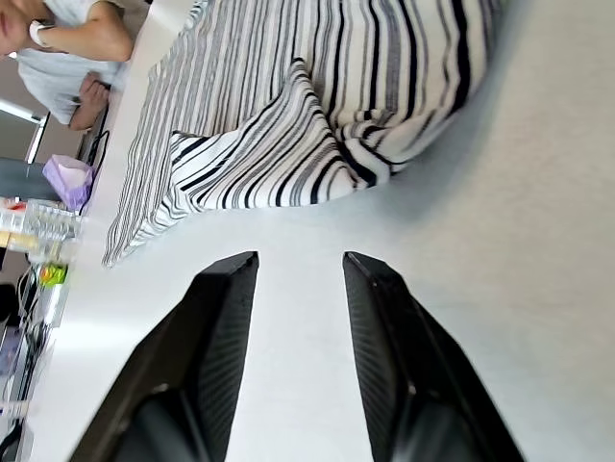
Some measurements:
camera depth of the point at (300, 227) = 0.154 m
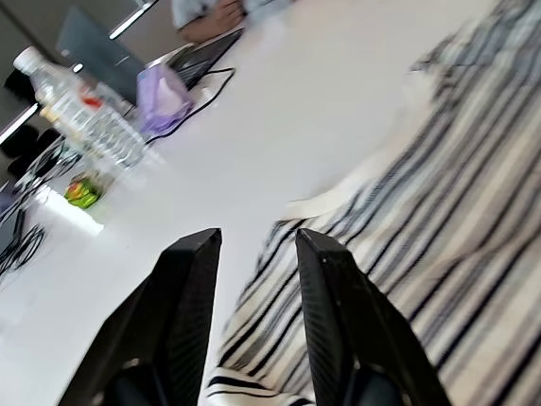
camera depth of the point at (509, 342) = 0.123 m
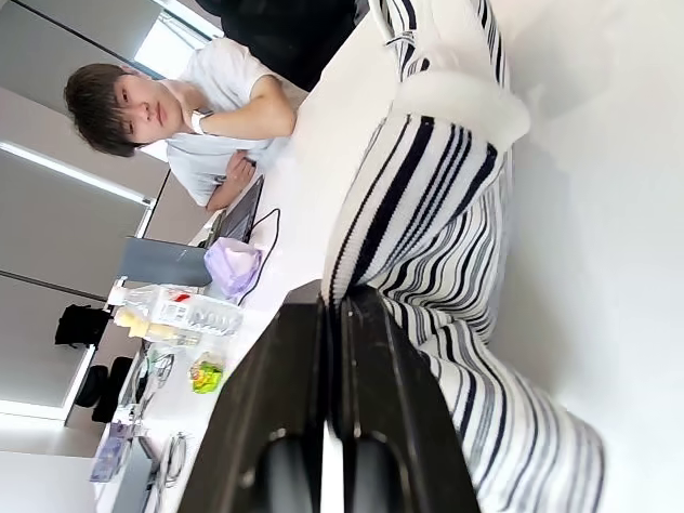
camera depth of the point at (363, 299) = 0.074 m
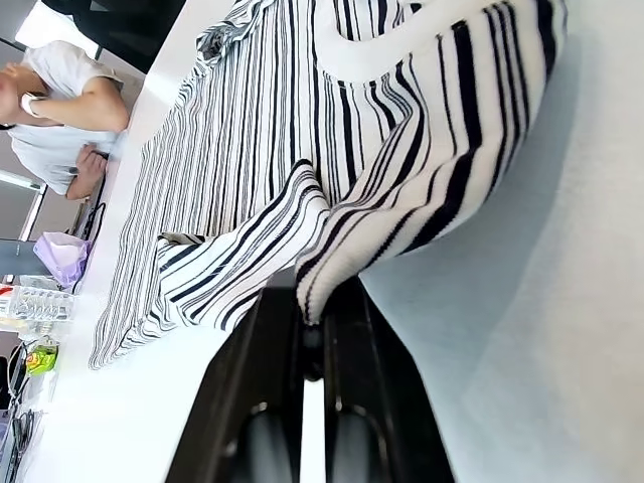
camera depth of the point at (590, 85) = 0.085 m
